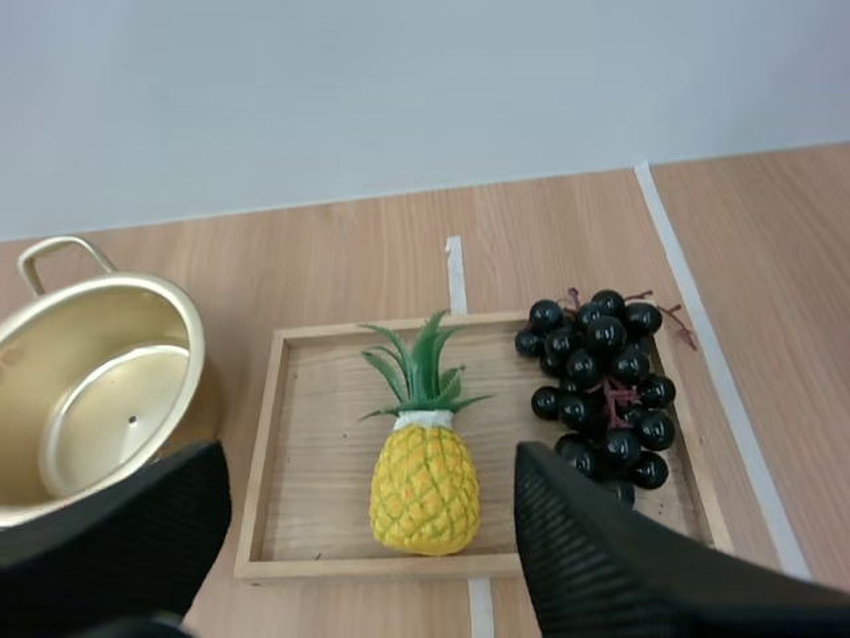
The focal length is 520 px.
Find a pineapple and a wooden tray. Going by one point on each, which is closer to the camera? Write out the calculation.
Pineapple: pixel (423, 504), depth ≈ 24.4 cm
Wooden tray: pixel (306, 521), depth ≈ 30.3 cm
Comparison: 24.4 < 30.3
Answer: pineapple
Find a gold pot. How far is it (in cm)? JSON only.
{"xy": [101, 358], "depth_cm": 37.8}
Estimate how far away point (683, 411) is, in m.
0.295
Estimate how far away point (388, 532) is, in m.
0.247
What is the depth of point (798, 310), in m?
0.342
